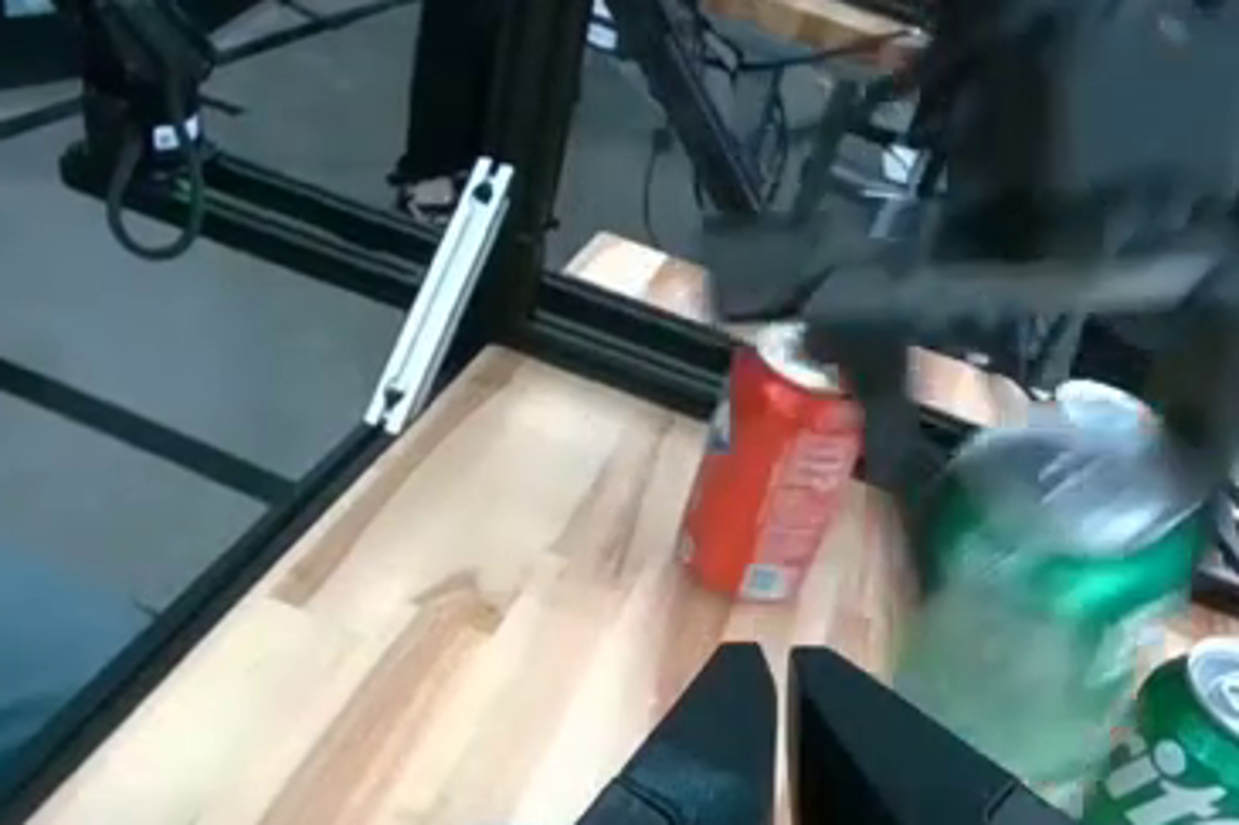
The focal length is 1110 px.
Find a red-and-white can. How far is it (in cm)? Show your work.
Pixel: (782, 453)
Endpoints: (711, 443), (843, 487)
Apparent size = sqrt((843 - 711)^2 + (487 - 443)^2) = 139 px
True size ≈ 6.0 cm
Depth = focal length * true size / apparent size = 1110 * 6.0 / 139 = 47.9 cm
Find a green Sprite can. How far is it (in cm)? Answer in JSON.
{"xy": [1060, 538], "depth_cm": 26.5}
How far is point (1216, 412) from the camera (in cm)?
27.6
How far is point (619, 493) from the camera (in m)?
0.56
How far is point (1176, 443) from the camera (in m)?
0.29
